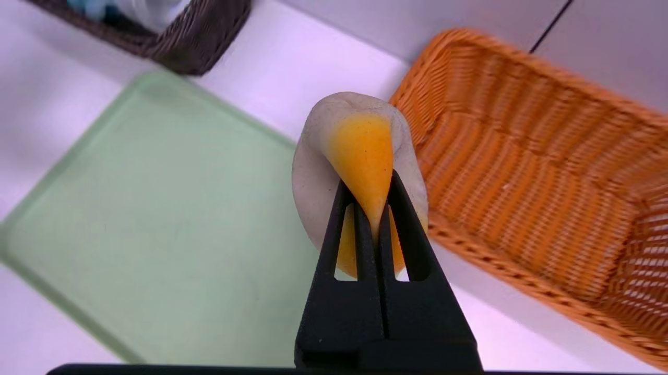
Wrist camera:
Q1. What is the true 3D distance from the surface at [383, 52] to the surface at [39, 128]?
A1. 42.8 centimeters

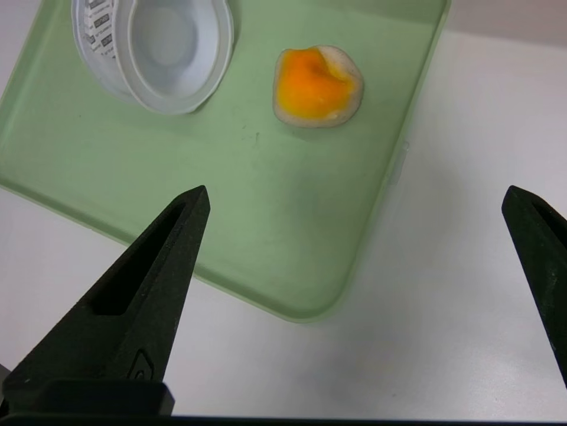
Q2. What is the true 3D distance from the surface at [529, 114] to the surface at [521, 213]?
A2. 17.4 centimeters

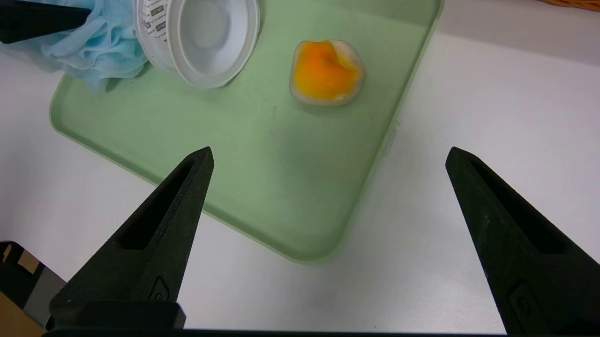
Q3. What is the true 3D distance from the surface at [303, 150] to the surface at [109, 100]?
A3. 24.6 centimeters

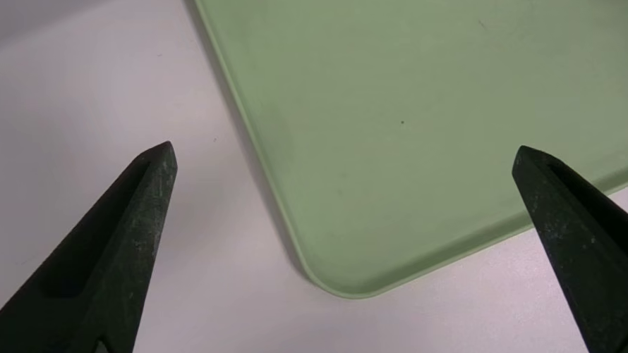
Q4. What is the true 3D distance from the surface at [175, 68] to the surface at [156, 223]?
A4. 18.7 centimeters

